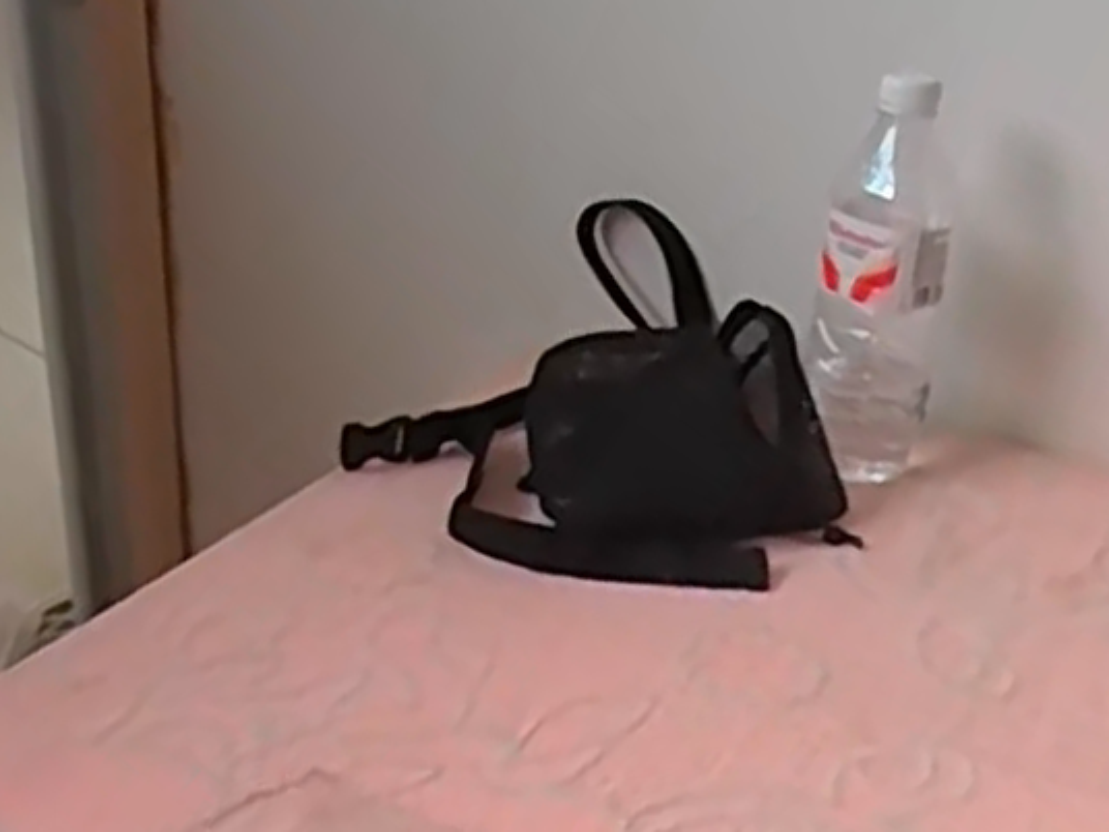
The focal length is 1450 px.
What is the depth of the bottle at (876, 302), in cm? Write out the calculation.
Edges: (908, 74), (850, 482)
Physical size ≈ 23.2 cm
Apparent size = √((908 − 850)² + (482 − 74)²) = 412 px
Depth = focal length × physical size / apparent size = 1450 × 23.2 / 412 = 81.7 cm
